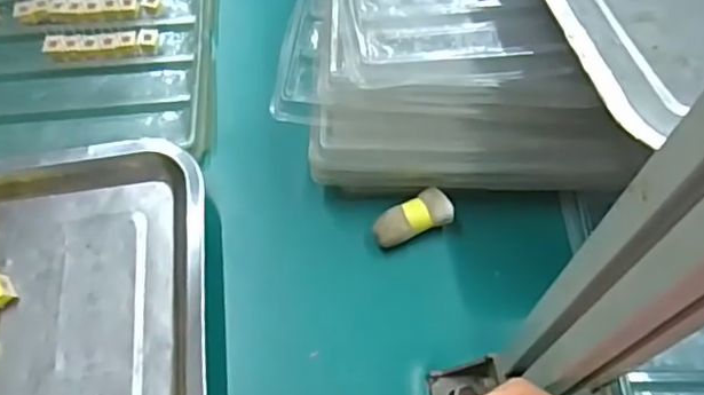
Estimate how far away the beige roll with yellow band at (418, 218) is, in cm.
40.5
